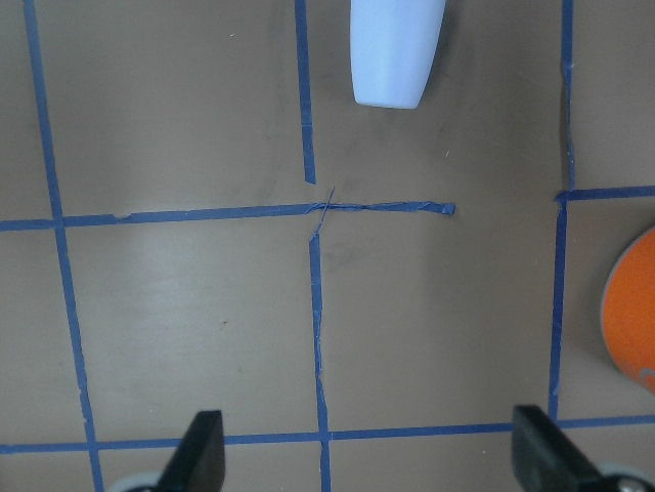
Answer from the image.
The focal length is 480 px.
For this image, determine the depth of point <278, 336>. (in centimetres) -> 47.5
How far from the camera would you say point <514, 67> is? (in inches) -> 16.8
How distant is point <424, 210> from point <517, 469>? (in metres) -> 0.326
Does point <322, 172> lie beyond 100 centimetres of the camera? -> No.
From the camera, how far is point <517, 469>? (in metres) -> 0.143
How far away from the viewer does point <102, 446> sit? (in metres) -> 0.498
